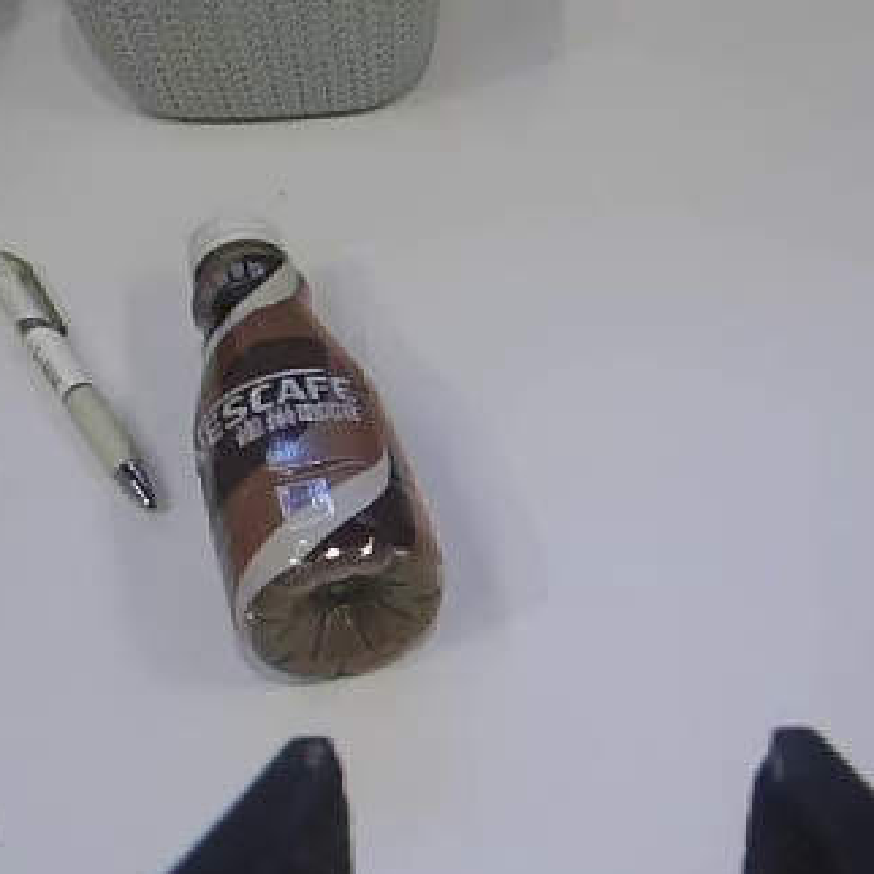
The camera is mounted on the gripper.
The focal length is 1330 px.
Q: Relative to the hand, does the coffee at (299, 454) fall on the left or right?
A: left
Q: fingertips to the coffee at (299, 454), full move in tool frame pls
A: left 6.1 cm, then down 6.5 cm, then forward 23.1 cm
